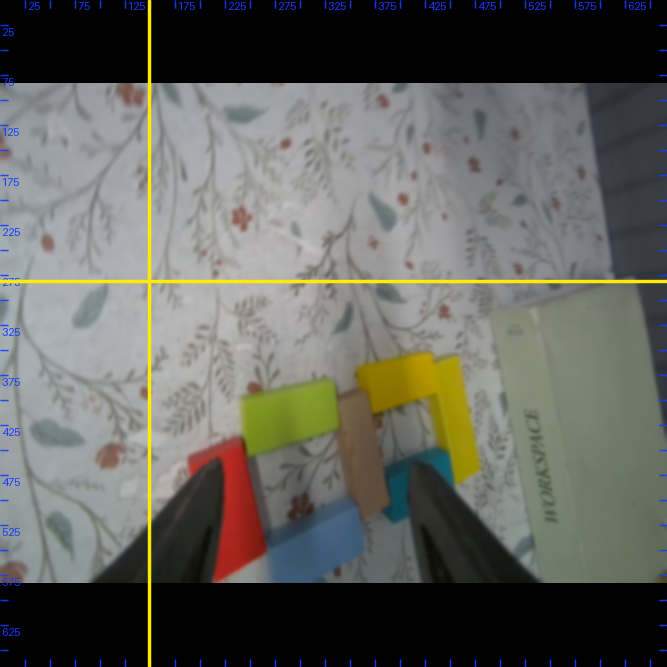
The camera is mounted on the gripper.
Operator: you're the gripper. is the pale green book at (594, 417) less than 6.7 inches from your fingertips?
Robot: No
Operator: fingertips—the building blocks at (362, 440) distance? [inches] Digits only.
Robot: 4.7
